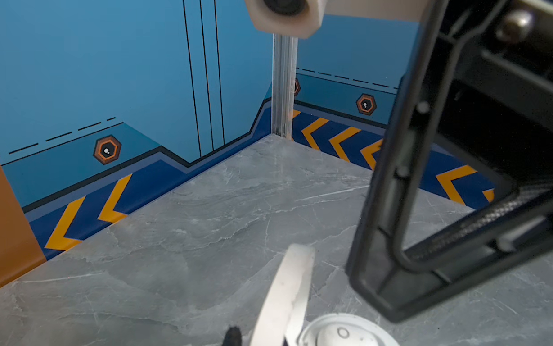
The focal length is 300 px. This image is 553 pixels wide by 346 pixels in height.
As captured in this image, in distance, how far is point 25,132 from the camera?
37.7cm

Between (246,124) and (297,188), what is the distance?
0.235 m

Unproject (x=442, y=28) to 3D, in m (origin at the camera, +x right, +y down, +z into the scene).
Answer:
(0.040, -0.033, 0.076)

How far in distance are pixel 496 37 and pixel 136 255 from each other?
0.476 metres

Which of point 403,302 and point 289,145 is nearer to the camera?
point 403,302

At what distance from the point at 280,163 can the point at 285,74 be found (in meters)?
0.228

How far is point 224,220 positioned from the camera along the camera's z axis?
0.515 meters

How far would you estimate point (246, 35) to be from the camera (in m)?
0.651

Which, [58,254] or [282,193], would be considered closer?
[58,254]

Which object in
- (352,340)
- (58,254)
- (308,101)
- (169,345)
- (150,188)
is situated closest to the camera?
(352,340)

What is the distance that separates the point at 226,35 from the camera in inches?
23.80

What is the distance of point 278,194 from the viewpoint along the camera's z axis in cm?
58.2

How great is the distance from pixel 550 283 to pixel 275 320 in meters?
0.528

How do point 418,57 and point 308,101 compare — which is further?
point 308,101

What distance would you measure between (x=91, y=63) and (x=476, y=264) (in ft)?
1.624

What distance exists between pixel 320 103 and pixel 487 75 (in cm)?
69.5

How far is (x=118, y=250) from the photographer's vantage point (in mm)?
448

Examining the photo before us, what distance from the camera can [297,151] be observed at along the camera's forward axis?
28.41 inches

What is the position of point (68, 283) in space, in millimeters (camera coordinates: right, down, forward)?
(-287, 142, 395)

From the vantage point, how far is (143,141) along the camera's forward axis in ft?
1.725

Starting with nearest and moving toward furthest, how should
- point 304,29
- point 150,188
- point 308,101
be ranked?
point 304,29 < point 150,188 < point 308,101

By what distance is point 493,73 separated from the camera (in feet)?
0.253

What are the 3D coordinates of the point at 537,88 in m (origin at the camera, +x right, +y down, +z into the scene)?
(0.059, -0.018, 0.073)
